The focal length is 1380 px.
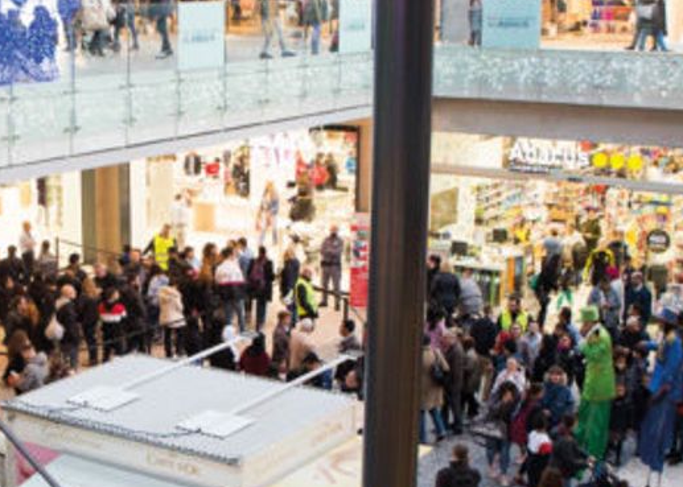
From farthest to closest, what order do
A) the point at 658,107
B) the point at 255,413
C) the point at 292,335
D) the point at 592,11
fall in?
the point at 592,11
the point at 658,107
the point at 292,335
the point at 255,413

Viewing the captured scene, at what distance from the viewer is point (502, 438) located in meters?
15.3

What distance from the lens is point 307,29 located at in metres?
22.6

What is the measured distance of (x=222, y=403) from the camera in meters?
12.3

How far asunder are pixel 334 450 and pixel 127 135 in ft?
26.0

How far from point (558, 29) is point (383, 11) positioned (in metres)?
18.1

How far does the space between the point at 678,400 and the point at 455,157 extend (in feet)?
32.2

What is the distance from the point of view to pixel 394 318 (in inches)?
344

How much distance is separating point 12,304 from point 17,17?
3666 mm

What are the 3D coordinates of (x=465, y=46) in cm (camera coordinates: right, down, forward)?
(207, -330, 2382)

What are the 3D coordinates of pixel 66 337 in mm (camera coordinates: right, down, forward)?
(-3492, 1187, 17315)

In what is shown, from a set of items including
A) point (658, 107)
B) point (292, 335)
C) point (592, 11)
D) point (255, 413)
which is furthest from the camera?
point (592, 11)

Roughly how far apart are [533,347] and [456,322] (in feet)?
6.12

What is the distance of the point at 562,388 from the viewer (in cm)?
1441

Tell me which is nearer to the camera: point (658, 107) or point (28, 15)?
point (28, 15)

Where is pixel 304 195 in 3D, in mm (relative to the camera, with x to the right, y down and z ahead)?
(-735, -921, 27150)

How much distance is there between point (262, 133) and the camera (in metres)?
21.9

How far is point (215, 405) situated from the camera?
40.0ft

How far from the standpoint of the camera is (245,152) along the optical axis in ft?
89.4

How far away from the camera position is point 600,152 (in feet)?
74.8

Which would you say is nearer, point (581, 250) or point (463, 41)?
point (581, 250)

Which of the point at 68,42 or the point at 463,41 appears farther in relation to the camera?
the point at 463,41

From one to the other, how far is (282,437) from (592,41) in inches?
628
